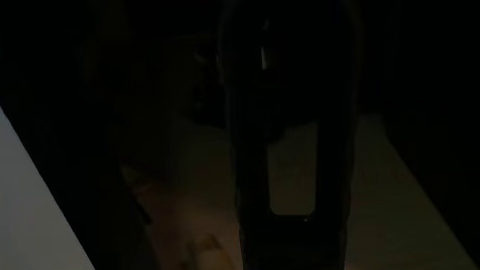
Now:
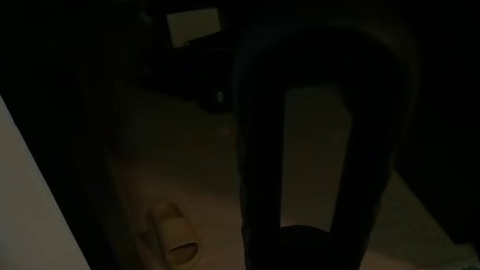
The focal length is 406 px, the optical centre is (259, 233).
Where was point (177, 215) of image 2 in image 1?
[214, 247]
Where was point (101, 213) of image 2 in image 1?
[123, 260]
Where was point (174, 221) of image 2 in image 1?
[210, 253]
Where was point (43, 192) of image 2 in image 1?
[74, 245]
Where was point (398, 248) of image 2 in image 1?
out of view
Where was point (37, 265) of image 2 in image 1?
out of view
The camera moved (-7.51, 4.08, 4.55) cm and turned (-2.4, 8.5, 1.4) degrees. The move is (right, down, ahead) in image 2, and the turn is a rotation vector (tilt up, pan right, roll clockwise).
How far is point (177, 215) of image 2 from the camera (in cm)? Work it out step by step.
Same point in image 1: (214, 247)
Lens distortion: small
With the camera's turn undone = (214, 247) rotated by (2.4, -8.5, -1.4) degrees = (152, 232)
Shift in x = 152 - 177 = -25 px
Pixels from centre = 152 - 259 = -107 px
Depth = (focal length · move right - pixels from centre · move ahead) / shift = (406 · (-7.51) - (-107) · 4.55) / (-25) = (-3049.06 - (-486.85)) / (-25) = -2562.21 / (-25) = 102.5 cm
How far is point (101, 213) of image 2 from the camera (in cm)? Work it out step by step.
Same point in image 1: (123, 260)
Lens distortion: small
With the camera's turn undone = (123, 260) rotated by (2.4, -8.5, -1.4) degrees = (53, 248)
Shift in x = 53 - 101 = -48 px
Pixels from centre = 53 - 259 = -206 px
Depth = (focal length · move right - pixels from centre · move ahead) / shift = (406 · (-7.51) - (-206) · 4.55) / (-48) = (-3049.06 - (-937.3)) / (-48) = -2111.76 / (-48) = 44.0 cm
